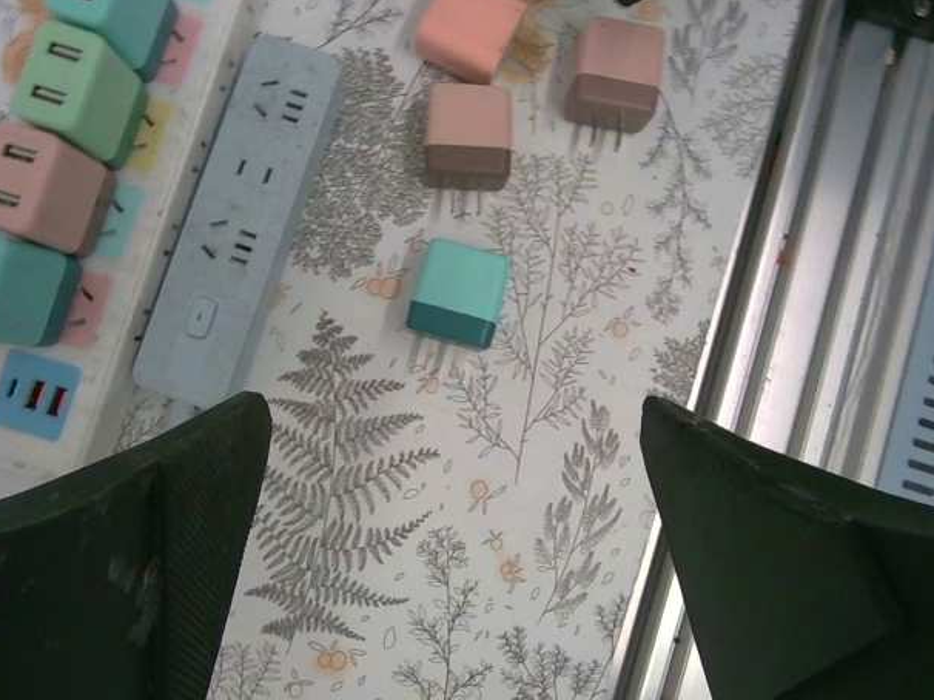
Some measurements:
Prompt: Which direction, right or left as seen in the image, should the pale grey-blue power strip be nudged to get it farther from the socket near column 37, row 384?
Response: right

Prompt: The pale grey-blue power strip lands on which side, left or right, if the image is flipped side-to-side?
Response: right

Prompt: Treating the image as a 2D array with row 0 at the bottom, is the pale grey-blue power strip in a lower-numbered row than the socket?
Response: no

